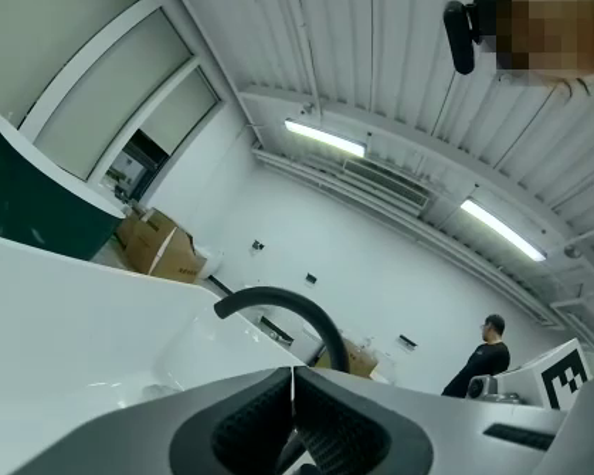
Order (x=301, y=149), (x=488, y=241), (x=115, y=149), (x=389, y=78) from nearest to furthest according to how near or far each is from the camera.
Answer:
(x=389, y=78), (x=115, y=149), (x=488, y=241), (x=301, y=149)

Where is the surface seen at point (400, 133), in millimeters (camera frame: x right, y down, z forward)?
(1097, -1121, 2090)

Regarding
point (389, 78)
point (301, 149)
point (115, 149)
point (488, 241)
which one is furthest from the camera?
point (301, 149)

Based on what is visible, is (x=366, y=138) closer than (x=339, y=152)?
Yes

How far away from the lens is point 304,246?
11.998ft

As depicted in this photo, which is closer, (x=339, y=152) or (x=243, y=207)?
(x=339, y=152)

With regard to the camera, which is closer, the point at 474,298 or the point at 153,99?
the point at 153,99

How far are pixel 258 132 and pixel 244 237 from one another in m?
1.956

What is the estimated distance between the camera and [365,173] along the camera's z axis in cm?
304.0

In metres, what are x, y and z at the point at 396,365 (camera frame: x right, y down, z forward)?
(1.521, 1.891, 2.729)

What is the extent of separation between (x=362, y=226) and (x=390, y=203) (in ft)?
2.079

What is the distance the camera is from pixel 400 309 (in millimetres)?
2998

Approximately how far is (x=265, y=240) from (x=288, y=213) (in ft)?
2.114

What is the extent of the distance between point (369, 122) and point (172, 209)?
9.979ft

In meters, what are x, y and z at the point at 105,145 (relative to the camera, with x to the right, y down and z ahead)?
(-2.326, -1.208, 2.025)

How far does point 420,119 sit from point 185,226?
146.11 inches

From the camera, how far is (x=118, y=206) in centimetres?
236.7

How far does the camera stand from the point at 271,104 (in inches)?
121.36

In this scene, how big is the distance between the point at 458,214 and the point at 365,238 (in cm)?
148.1

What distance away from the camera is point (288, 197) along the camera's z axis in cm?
403.0

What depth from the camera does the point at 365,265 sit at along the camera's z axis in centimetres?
333.7

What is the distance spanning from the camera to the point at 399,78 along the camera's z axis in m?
1.708

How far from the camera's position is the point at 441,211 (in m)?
2.952
